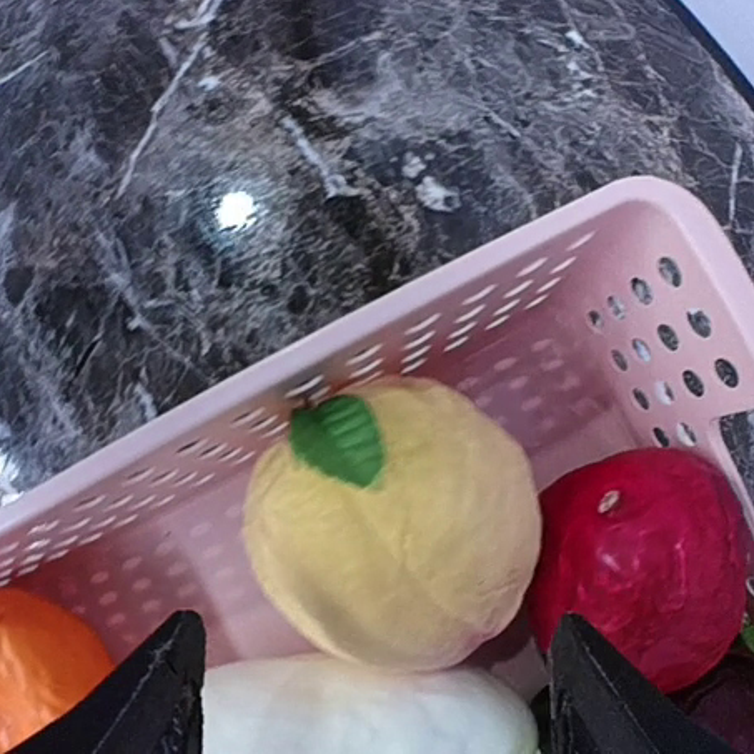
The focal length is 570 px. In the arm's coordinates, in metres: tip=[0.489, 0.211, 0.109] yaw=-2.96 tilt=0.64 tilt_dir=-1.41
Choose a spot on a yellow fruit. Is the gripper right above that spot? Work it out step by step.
Yellow fruit: at (391, 521)
Going straight down, the gripper lands at: (376, 618)
Offset right in the picture ≈ 0.003 m
Offset up in the picture ≈ 0.022 m
Picture right, in the arm's axes = (cos(yaw), sin(yaw)) = (cos(-2.96), sin(-2.96)) = (-0.984, -0.181)
Picture up, in the arm's axes = (-sin(yaw), cos(yaw)) = (0.181, -0.984)
Move = offset right × picture right + offset up × picture up = 0.003 × (-0.984, -0.181) + 0.022 × (0.181, -0.984) = (0.001, -0.022) m
New position = tip + move = (0.489, 0.211) + (0.001, -0.022) = (0.490, 0.189) m
Length of the move = √(0.001² + (-0.022)²) = 0.022 m
Lined up (within 0.02 m)? 0.022 ≥ 0.02, so no
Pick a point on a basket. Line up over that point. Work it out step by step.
Basket: at (591, 305)
Going straight down, the gripper lands at: (376, 618)
Offset right in the picture ≈ 0.069 m
Offset up in the picture ≈ 0.083 m
Picture right, in the arm's axes = (cos(yaw), sin(yaw)) = (cos(-2.96), sin(-2.96)) = (-0.984, -0.181)
Picture up, in the arm's axes = (-sin(yaw), cos(yaw)) = (0.181, -0.984)
Move = offset right × picture right + offset up × picture up = 0.069 × (-0.984, -0.181) + 0.083 × (0.181, -0.984) = (-0.053, -0.094) m
New position = tip + move = (0.489, 0.211) + (-0.053, -0.094) = (0.436, 0.117) m
Length of the move = √((-0.053)² + (-0.094)²) = 0.108 m
Already lined up (within 0.02 m)? 0.108 ≥ 0.02, so no
